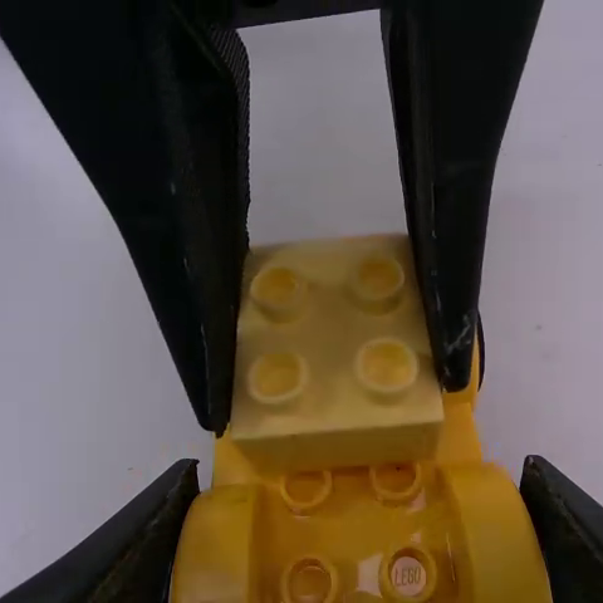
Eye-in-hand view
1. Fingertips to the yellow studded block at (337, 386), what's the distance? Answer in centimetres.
That's about 2.9 centimetres.
